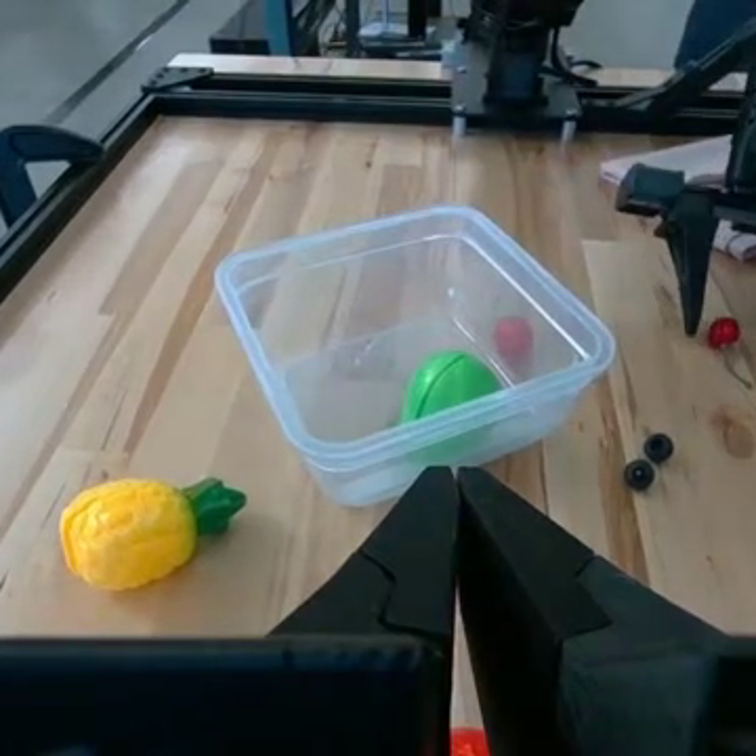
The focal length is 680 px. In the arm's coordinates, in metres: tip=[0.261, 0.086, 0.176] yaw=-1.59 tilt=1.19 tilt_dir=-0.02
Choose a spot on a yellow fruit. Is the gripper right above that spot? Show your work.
Yellow fruit: pixel (135, 521)
Spot straight below the gripper: below the image
Offset right in the image ≈ -0.126 m
Offset up in the image ≈ 0.109 m
Image right, in the arm's axes = (cos(yaw), sin(yaw)) = (cos(-1.59), sin(-1.59)) = (-0.019, -1.000)
Image up, in the arm's axes = (-sin(yaw), cos(yaw)) = (1.000, -0.019)
Move = offset right × image right + offset up × image up = -0.126 × (-0.019, -1.000) + 0.109 × (1.000, -0.019) = (0.111, 0.124) m
Goal = tip + move = (0.261, 0.086) + (0.111, 0.124) = (0.372, 0.210) m
Length of the move = √(0.111² + 0.124²) = 0.166 m
Lined up (within 0.02 m)? 0.166 ≥ 0.02, so no
